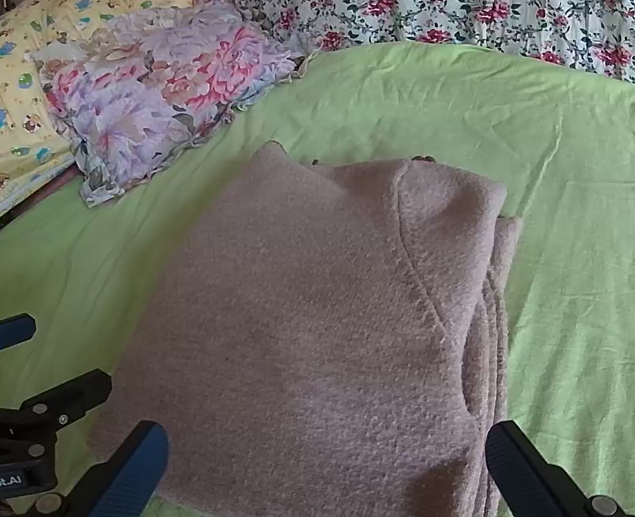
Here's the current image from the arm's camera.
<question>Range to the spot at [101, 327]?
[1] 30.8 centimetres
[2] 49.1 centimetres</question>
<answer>1</answer>
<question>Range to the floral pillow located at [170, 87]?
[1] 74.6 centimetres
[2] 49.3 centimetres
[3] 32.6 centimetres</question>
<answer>2</answer>
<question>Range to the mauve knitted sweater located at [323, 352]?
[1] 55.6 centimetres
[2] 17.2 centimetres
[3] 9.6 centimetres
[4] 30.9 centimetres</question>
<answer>2</answer>
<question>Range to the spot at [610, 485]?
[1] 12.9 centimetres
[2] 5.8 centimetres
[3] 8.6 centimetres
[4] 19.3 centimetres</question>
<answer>1</answer>
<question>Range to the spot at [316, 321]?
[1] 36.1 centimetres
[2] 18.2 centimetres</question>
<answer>2</answer>
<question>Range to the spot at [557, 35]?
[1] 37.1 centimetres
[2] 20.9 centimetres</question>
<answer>1</answer>
